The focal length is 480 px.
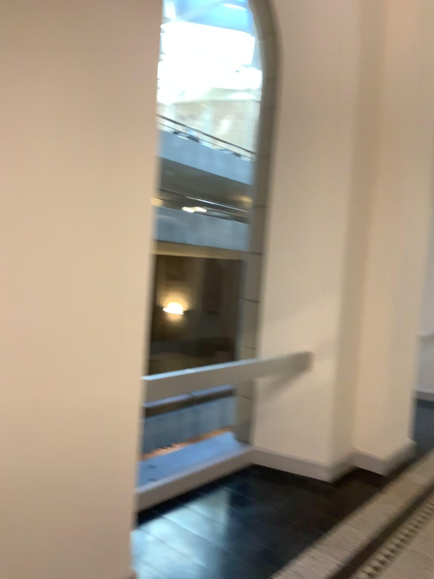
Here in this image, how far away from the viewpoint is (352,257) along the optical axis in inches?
154

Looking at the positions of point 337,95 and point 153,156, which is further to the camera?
point 337,95

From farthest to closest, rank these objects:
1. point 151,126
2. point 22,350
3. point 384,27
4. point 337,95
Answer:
point 384,27, point 337,95, point 151,126, point 22,350

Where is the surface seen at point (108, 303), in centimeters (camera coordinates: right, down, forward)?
(-46, 6, 203)

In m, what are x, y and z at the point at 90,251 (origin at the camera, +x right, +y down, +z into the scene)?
(-0.51, -0.15, 1.95)

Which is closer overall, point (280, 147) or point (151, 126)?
point (151, 126)

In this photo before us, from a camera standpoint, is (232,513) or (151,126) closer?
(151,126)

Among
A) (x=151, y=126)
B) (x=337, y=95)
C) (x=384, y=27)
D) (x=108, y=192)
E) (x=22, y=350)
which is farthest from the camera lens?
(x=384, y=27)

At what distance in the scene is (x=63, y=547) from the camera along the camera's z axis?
6.42 ft

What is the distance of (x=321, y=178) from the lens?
12.3 ft

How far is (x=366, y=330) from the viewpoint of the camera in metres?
4.01

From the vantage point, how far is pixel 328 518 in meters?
3.09

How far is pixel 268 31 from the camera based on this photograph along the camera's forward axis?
389 cm

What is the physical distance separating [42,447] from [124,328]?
57 cm

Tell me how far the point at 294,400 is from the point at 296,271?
1.02m

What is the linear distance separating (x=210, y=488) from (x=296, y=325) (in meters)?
1.36

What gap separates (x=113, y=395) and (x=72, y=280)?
55cm

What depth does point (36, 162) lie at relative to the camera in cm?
174

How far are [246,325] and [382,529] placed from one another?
69.6 inches

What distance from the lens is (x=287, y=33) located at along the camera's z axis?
12.6 ft

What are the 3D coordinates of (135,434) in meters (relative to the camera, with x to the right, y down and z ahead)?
(-0.37, 0.66, 2.19)

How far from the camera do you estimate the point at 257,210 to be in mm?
3992

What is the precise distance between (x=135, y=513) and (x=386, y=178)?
3091 millimetres
